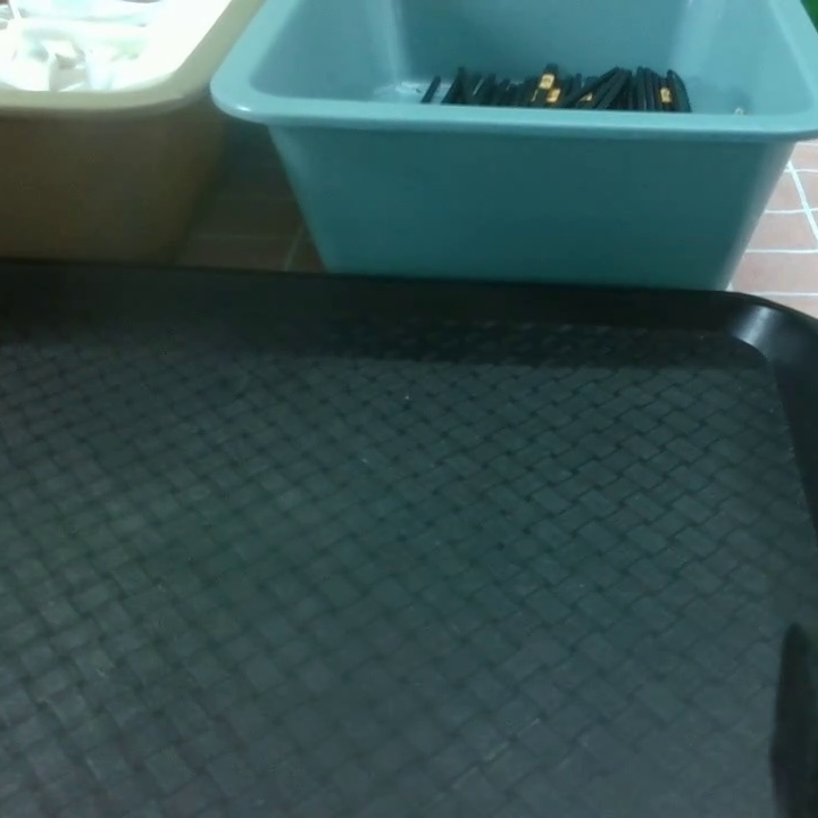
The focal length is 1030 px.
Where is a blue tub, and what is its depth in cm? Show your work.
Position in the image: (523, 200)
Endpoints: (274, 144), (795, 144)
Size in the image = 795 - 274 = 521 px
Real size ≈ 18.6 cm
Depth = focal length * real size / size in the image = 1030 * 18.6 / 521 = 36.8 cm
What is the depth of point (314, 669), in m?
0.284
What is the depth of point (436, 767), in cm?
26.1
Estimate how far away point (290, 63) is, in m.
0.430
